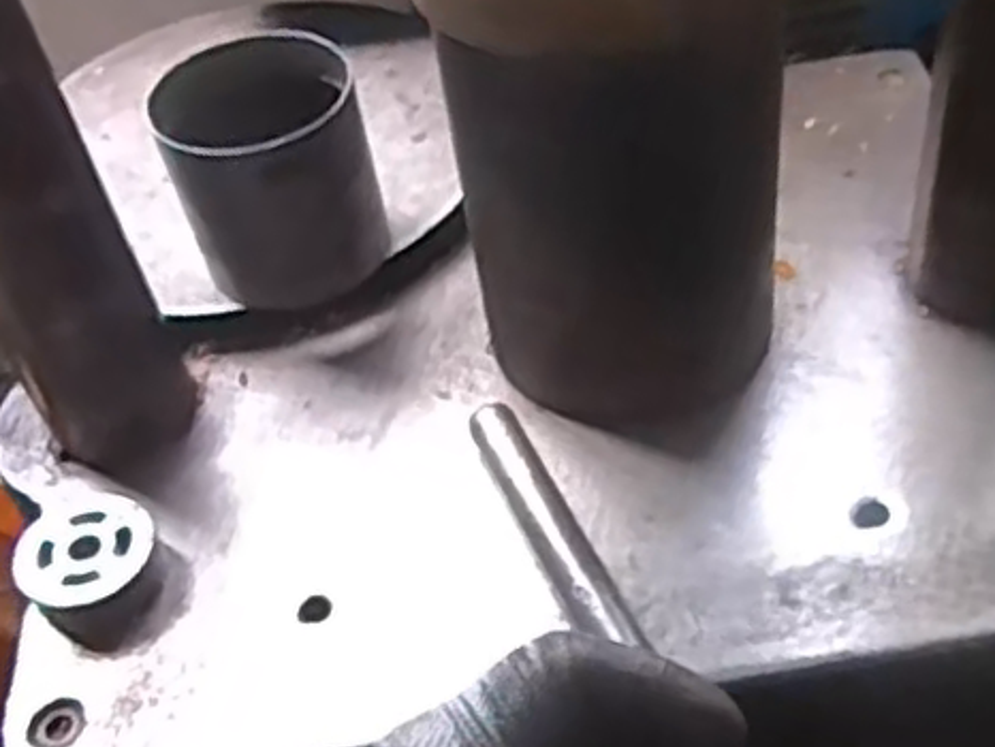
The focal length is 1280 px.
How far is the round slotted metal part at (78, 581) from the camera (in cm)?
52.0
